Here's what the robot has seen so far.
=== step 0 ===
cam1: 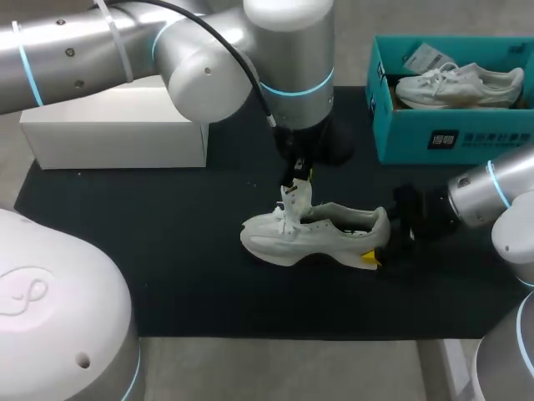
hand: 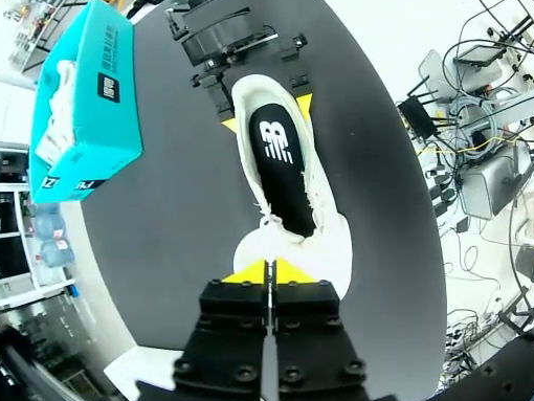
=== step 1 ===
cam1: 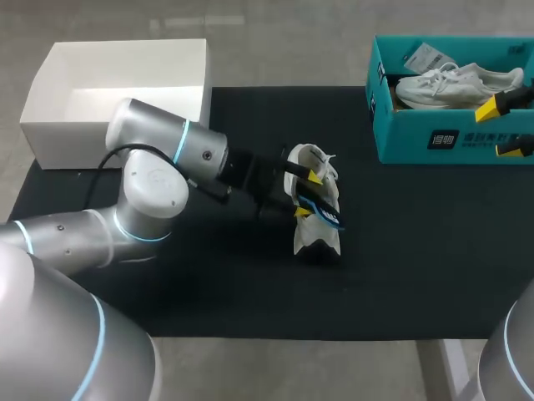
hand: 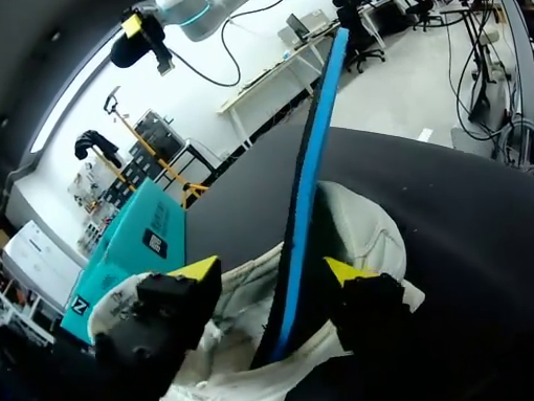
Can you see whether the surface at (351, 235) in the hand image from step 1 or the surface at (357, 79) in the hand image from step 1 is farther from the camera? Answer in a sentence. Out of the surface at (351, 235) in the hand image from step 1 and the surface at (357, 79) in the hand image from step 1, the one further from the camera is the surface at (357, 79) in the hand image from step 1.
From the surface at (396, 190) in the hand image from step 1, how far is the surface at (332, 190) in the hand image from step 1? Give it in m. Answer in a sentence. Measured in 3D, the distance from the surface at (396, 190) in the hand image from step 1 to the surface at (332, 190) in the hand image from step 1 is 0.142 m.
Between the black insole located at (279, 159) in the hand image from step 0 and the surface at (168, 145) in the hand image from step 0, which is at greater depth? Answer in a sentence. Comparing the surface at (168, 145) in the hand image from step 0 and the black insole located at (279, 159) in the hand image from step 0, the more distant object is the surface at (168, 145) in the hand image from step 0.
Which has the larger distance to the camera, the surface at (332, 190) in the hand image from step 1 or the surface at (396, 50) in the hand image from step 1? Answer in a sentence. Ranking the surface at (332, 190) in the hand image from step 1 and the surface at (396, 50) in the hand image from step 1 by depth, the farther comes out as the surface at (396, 50) in the hand image from step 1.
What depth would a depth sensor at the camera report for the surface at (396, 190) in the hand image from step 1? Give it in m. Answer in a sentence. The distance between the lens and the surface at (396, 190) in the hand image from step 1 is 0.217 m.
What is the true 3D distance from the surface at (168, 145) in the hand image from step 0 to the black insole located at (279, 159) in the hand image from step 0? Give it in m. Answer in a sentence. The distance of the surface at (168, 145) in the hand image from step 0 from the black insole located at (279, 159) in the hand image from step 0 is about 0.204 m.
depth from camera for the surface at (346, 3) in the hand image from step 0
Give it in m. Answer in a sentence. The depth of the surface at (346, 3) in the hand image from step 0 is 0.876 m.
